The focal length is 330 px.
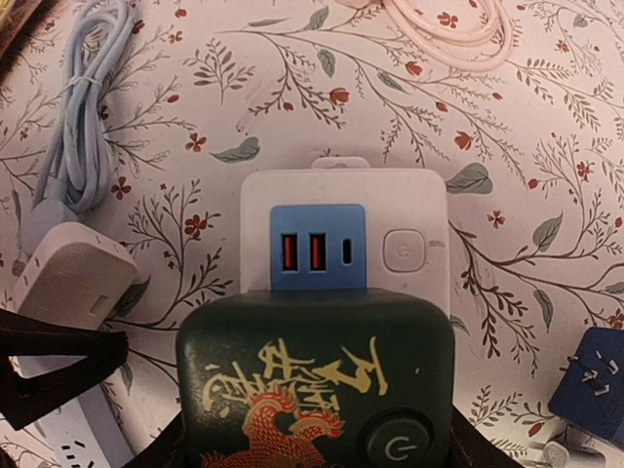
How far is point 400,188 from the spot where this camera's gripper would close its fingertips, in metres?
0.079

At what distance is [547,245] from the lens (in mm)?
166

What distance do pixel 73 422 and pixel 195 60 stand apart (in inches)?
9.17

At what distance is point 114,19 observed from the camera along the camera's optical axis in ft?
0.614

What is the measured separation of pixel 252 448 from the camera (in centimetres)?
5.5

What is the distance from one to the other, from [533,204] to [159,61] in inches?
10.25

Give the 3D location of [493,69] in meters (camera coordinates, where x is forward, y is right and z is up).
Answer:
(0.185, 0.122, 0.110)

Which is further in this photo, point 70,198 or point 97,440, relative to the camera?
point 70,198

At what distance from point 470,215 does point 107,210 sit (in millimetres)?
212

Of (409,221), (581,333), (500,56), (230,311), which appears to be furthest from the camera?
(500,56)

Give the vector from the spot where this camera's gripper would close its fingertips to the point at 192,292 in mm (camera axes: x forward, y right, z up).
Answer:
(74, -66, 20)

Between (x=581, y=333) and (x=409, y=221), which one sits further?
(x=581, y=333)

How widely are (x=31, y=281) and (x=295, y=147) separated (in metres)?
0.153

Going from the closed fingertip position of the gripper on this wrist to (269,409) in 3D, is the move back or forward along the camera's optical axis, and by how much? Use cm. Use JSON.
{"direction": "back", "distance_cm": 3.8}

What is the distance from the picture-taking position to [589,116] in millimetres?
179

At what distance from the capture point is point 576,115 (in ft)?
0.588

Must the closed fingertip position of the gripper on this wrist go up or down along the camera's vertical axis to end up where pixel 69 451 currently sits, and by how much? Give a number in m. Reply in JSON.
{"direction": "down", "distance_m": 0.074}

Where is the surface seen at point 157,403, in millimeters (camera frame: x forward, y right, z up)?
(157, -89, -97)

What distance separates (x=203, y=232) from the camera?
0.565ft

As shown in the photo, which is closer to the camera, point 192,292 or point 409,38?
point 192,292

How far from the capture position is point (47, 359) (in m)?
0.118

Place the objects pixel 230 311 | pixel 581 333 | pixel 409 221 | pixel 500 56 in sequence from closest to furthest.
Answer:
pixel 230 311 → pixel 409 221 → pixel 581 333 → pixel 500 56

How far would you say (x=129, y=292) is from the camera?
16.8 cm

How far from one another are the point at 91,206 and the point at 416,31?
22.9 centimetres

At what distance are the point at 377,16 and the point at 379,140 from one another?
0.100m

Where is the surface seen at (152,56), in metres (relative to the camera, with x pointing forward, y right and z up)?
(0.194, -0.114, 0.124)

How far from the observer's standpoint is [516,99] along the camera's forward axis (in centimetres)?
18.1
